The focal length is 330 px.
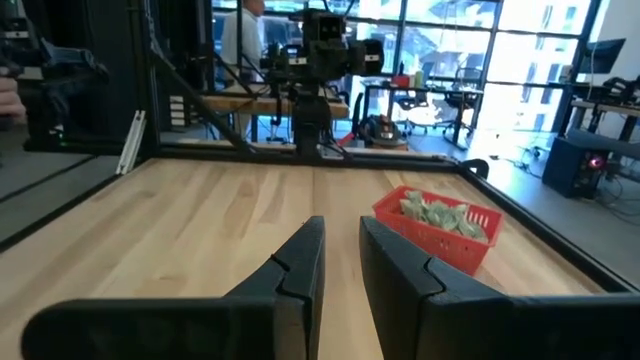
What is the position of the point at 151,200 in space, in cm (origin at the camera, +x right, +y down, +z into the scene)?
(-27.7, 3.5, 54.1)

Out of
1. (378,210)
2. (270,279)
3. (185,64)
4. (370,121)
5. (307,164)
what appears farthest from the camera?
(370,121)

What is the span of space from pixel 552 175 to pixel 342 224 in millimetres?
3568

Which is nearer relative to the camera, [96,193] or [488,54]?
[96,193]

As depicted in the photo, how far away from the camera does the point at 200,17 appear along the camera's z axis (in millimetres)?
2348

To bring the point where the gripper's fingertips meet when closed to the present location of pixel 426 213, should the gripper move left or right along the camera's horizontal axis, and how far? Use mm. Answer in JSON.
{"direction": "right", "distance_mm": 135}

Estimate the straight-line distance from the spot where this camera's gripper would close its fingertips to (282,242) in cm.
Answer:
34.8

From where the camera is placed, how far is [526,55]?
4.257 m

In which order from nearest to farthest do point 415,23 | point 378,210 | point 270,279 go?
point 270,279 → point 378,210 → point 415,23

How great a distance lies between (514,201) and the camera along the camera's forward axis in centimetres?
59.0

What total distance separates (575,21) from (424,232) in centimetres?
527.4

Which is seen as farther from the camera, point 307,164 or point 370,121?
point 370,121

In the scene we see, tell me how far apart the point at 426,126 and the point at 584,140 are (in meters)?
1.756

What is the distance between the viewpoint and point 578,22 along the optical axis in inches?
161.15

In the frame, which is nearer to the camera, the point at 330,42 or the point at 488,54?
the point at 330,42

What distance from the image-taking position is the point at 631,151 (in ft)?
9.014

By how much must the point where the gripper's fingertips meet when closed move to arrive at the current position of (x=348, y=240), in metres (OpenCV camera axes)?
(0.033, 0.068, 0.353)

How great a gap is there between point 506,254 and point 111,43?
2.895 meters

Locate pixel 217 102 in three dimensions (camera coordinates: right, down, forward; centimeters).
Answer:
(-52.5, -40.2, 170.5)

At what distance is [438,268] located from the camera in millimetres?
69

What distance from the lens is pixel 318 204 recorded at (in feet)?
1.870

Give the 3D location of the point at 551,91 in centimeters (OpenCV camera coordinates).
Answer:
(312.2, -117.1, 430.0)

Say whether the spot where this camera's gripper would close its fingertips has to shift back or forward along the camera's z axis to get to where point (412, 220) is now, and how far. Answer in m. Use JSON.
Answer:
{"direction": "forward", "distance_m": 0.300}

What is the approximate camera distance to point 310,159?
0.766 metres

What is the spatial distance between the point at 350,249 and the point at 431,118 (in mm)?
4335

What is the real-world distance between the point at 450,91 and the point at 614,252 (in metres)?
2.709

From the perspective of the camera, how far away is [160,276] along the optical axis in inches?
14.25
